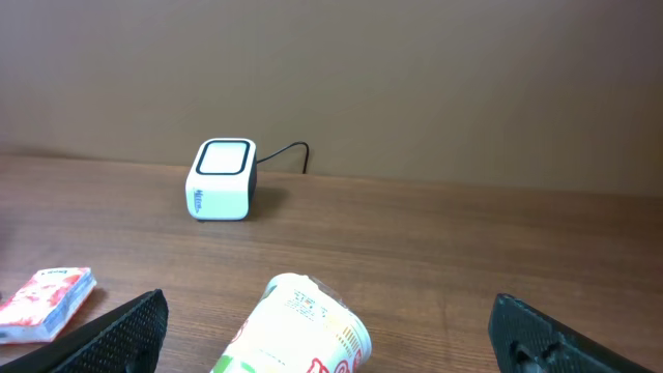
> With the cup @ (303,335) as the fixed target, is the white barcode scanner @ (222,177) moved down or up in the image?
down
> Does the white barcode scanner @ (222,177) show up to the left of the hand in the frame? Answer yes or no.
yes
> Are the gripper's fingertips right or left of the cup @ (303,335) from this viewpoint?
right
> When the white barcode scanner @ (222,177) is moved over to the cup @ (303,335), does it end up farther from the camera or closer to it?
closer
